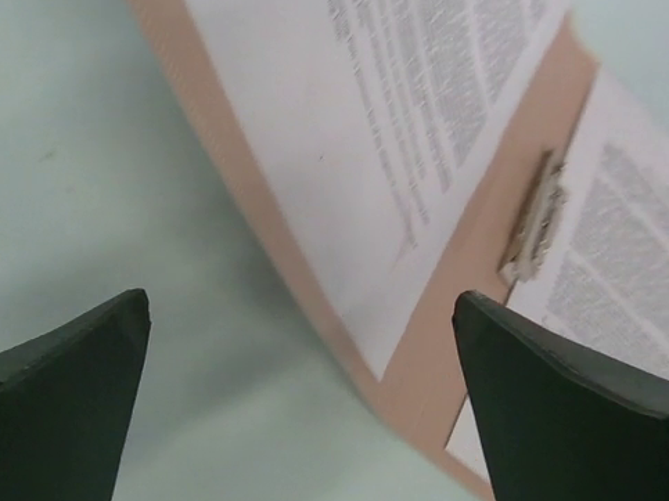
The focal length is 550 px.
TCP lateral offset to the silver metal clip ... Right: 13.1 centimetres.
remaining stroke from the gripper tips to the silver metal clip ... 12.1 centimetres.
